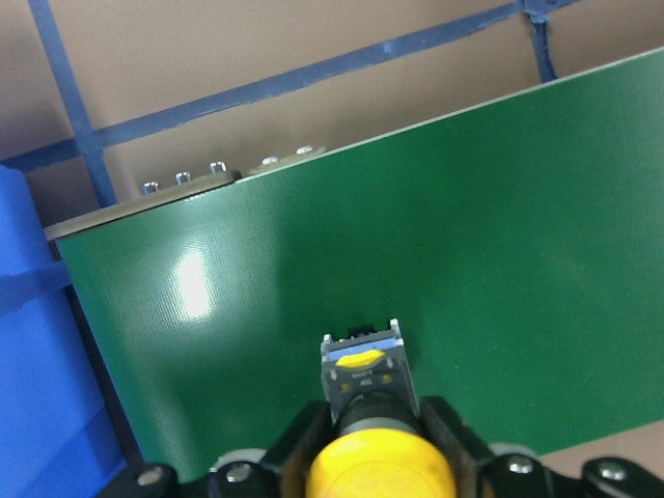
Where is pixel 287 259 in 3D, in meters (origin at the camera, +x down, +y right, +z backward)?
(0.004, -0.019, -0.194)

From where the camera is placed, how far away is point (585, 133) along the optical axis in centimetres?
18.9

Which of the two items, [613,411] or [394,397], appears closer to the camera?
[394,397]

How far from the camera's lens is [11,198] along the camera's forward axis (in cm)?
23.3

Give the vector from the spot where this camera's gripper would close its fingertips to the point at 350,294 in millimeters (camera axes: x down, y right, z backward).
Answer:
(-40, -6, -36)

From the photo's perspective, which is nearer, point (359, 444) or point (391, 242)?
point (359, 444)

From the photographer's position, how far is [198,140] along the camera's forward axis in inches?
10.08

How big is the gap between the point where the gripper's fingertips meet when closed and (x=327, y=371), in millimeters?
23

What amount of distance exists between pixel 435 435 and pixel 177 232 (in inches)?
4.82

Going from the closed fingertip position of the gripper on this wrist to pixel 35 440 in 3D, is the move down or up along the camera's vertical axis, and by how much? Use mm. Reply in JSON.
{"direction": "down", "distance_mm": 25}

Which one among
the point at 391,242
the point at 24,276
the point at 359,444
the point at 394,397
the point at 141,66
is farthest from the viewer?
the point at 141,66

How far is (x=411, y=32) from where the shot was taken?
250 millimetres

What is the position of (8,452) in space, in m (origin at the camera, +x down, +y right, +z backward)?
(0.080, -0.129, -0.189)

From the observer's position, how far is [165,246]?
193mm

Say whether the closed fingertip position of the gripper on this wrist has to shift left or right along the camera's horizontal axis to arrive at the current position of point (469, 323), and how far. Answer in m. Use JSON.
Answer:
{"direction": "right", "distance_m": 0.043}

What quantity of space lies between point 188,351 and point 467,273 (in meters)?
0.12

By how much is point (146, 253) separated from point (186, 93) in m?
0.10

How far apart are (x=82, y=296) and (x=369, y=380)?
4.84 inches

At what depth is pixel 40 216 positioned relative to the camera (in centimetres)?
26.0

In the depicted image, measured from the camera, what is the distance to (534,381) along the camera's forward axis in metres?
0.20

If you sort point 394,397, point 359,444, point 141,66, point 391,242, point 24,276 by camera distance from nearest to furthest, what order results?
point 359,444 → point 394,397 → point 391,242 → point 24,276 → point 141,66

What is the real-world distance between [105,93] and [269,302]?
15.0 cm

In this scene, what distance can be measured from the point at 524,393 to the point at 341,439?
0.369ft

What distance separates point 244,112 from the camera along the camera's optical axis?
0.25 meters

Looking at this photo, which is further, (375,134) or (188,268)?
(375,134)

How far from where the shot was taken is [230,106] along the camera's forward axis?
10.00 inches

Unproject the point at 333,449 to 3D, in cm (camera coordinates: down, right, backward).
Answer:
(4.8, 0.0, -11.7)
